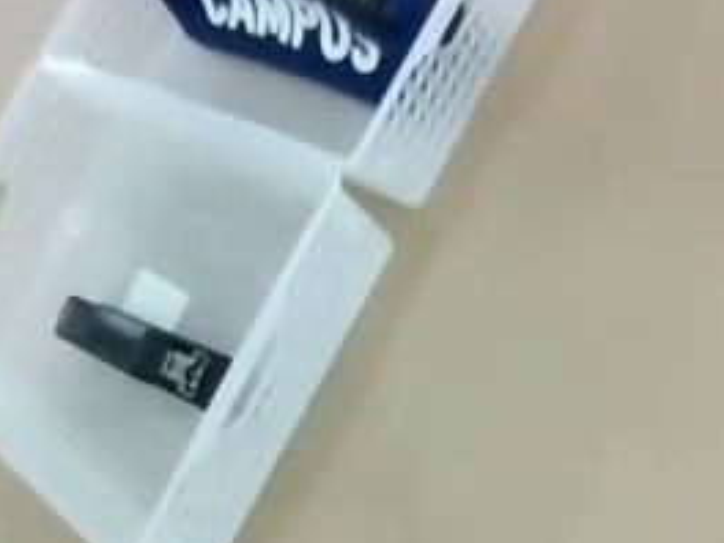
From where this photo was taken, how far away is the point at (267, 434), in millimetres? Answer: 489 millimetres
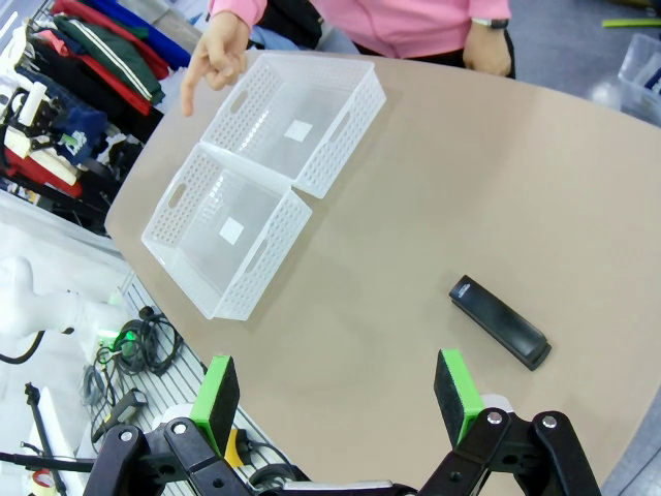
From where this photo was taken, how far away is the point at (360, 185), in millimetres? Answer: 520 millimetres
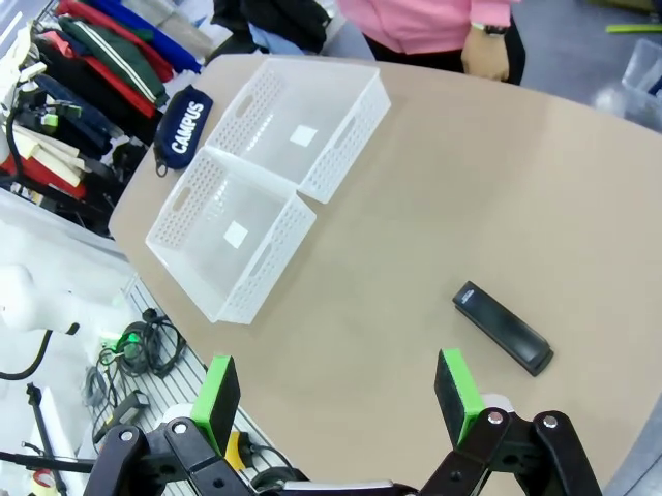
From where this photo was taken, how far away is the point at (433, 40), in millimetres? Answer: 592 millimetres
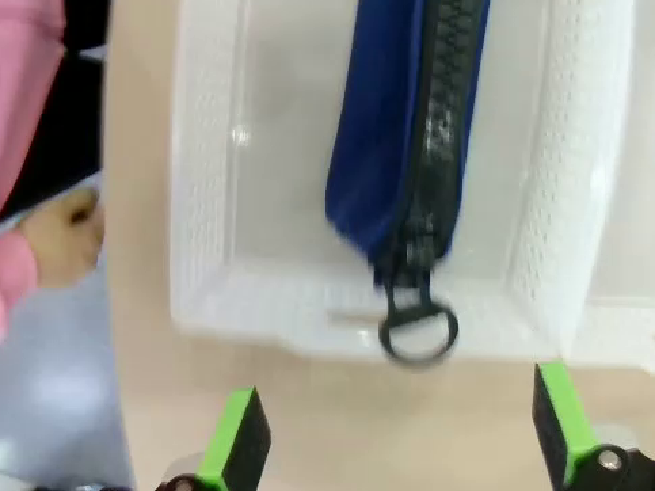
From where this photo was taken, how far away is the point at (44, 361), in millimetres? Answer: 1385 millimetres
